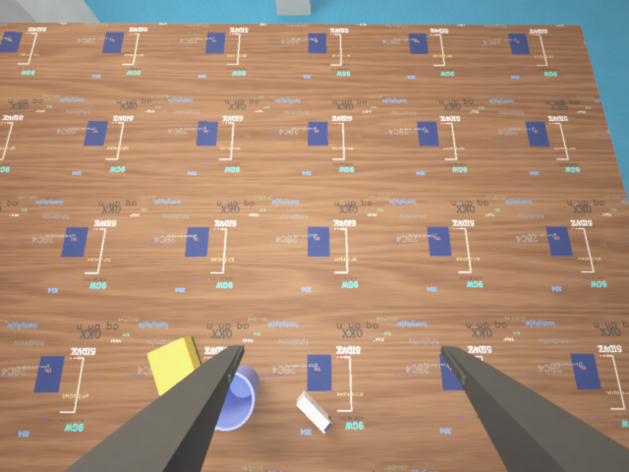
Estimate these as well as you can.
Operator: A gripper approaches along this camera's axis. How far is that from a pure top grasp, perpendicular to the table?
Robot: ~13 deg
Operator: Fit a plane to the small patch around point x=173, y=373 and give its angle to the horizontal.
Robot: ~0 deg
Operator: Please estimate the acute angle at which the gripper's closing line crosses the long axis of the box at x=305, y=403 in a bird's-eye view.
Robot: ~43 deg
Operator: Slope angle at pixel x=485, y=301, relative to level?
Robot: ~0 deg
